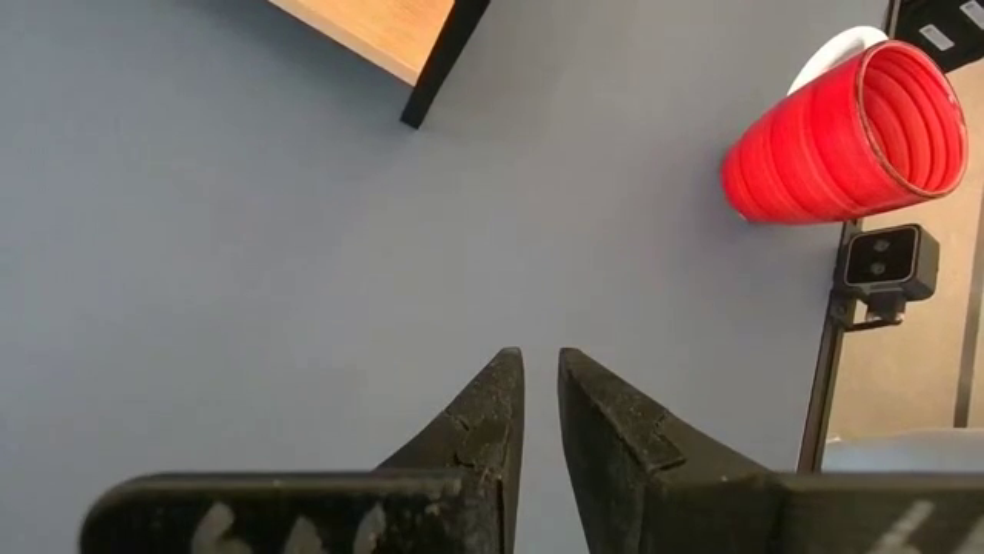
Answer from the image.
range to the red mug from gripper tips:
9.2 inches
